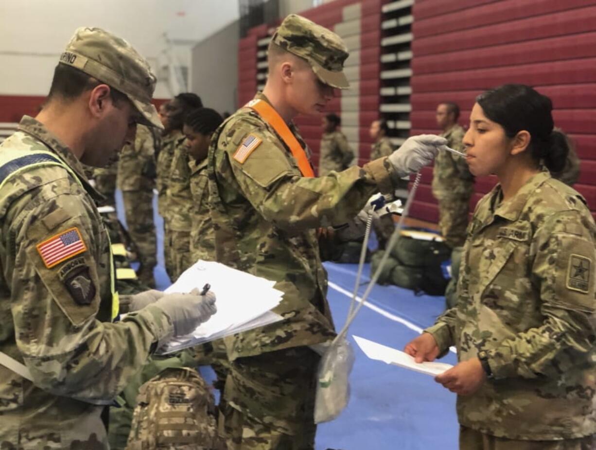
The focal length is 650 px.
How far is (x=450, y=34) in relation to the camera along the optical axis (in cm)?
880

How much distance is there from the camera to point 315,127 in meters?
12.9

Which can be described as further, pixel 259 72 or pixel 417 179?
pixel 259 72

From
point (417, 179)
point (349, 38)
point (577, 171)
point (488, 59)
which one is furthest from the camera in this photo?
point (349, 38)

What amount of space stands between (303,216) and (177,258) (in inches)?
137

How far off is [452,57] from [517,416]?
25.1ft

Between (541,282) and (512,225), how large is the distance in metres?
0.19

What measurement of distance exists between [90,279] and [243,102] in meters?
15.9

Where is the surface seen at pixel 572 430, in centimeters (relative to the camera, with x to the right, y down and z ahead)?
(77, 57, 182)

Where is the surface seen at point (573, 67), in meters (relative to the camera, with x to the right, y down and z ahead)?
(2.84, -1.63, 6.72)

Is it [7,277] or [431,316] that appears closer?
[7,277]

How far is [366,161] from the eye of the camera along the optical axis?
1079cm

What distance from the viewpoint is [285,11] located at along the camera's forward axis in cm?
1481

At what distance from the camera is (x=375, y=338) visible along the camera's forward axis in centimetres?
508

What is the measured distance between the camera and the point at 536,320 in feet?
5.95

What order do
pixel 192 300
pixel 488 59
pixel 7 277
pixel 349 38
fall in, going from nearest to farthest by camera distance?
pixel 7 277, pixel 192 300, pixel 488 59, pixel 349 38

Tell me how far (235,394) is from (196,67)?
622 inches

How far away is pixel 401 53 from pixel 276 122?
338 inches

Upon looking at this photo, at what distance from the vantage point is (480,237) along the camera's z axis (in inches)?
77.4

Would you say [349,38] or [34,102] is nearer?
[349,38]

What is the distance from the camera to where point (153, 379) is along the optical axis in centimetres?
168

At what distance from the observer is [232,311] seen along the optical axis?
1723 mm

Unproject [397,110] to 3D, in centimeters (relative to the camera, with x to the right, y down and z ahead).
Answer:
(156, -180, 1019)
